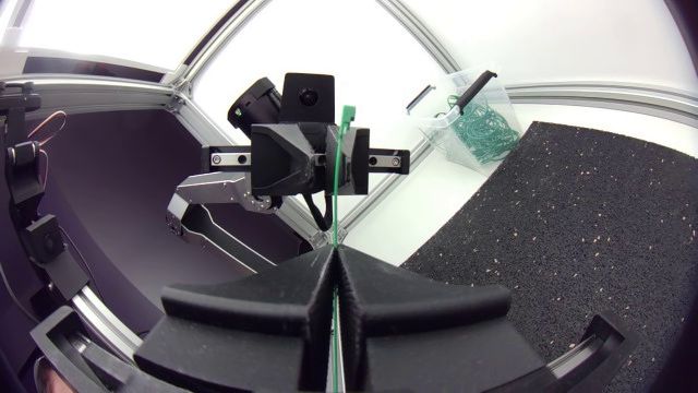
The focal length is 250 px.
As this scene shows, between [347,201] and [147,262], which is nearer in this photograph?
[347,201]

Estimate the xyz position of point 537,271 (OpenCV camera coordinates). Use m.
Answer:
(0.252, 0.111, 0.226)

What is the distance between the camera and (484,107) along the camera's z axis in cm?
42.6

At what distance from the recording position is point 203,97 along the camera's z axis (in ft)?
2.392

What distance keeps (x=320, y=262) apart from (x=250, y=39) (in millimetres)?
843

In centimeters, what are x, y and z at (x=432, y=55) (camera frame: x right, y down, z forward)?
(31.6, -43.5, 71.4)

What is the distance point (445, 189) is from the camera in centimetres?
56.1

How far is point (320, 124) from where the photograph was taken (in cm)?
20.0

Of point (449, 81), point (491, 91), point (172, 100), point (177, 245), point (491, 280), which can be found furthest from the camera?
point (177, 245)

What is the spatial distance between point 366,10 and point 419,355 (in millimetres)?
895

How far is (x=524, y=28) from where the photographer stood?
34.6 cm

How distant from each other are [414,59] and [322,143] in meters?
0.715

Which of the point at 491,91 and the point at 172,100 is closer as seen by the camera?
the point at 491,91

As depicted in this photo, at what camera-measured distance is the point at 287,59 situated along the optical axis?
717 millimetres

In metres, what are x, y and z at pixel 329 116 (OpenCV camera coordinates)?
(-0.007, -0.057, 0.202)

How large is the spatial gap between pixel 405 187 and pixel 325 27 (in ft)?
1.891

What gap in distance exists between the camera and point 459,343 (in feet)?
0.108

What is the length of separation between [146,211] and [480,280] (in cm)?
173.6

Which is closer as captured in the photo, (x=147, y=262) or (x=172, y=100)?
(x=172, y=100)

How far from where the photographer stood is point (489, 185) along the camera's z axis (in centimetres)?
42.0

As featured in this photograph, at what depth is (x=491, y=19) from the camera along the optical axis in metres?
0.411

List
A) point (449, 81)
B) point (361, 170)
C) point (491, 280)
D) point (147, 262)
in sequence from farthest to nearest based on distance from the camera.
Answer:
point (147, 262)
point (449, 81)
point (491, 280)
point (361, 170)

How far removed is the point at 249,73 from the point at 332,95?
663 mm
